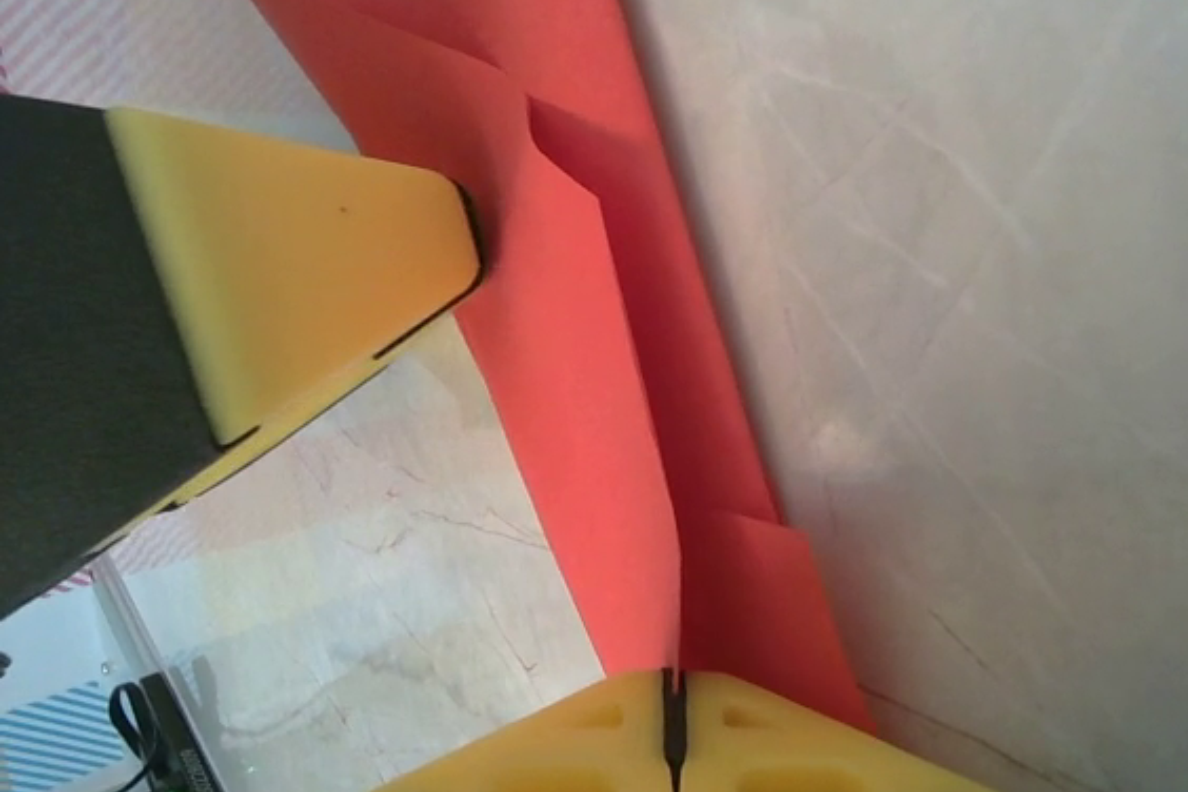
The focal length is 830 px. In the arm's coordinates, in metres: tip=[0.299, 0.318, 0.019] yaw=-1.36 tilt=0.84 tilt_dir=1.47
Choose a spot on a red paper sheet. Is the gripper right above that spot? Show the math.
Red paper sheet: at (466, 43)
Spot straight below the gripper: (731, 686)
Error right in the picture ~ -0.043 m
Error up in the picture ~ 0.078 m
Picture right, in the arm's axes = (cos(yaw), sin(yaw)) = (cos(-1.36), sin(-1.36)) = (0.209, -0.978)
Picture up, in the arm's axes = (-sin(yaw), cos(yaw)) = (0.978, 0.209)
Move = error right * picture right + error up * picture up = -0.043 * (0.209, -0.978) + 0.078 * (0.978, 0.209) = (0.067, 0.058) m
Target = tip + move = (0.299, 0.318) + (0.067, 0.058) = (0.366, 0.376) m
Length of the move = sqrt(0.067**2 + 0.058**2) = 0.089 m
Lined up (within 0.02 m)? 0.089 >= 0.02, so no
